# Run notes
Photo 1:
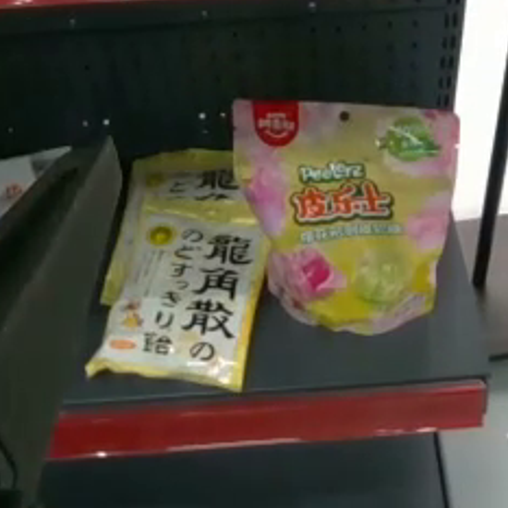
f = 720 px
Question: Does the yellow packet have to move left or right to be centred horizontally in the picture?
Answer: left

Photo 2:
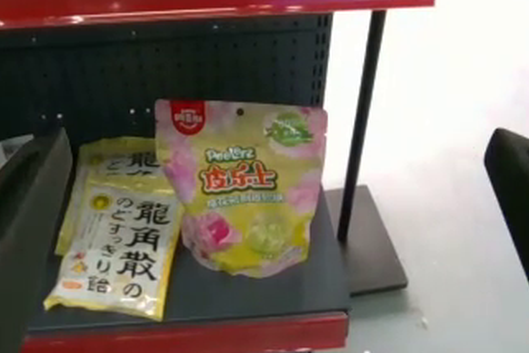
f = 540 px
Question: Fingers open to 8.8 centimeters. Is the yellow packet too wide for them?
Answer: yes

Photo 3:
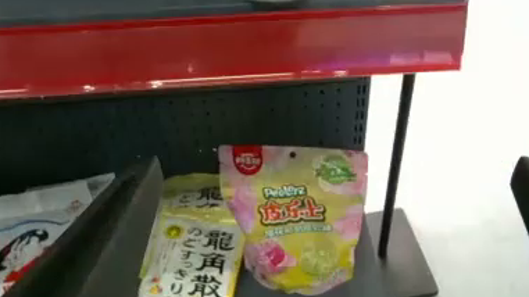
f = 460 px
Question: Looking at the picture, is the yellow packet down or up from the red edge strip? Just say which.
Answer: down

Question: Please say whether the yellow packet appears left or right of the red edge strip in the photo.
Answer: right

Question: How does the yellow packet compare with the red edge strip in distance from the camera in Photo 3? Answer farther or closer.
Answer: farther

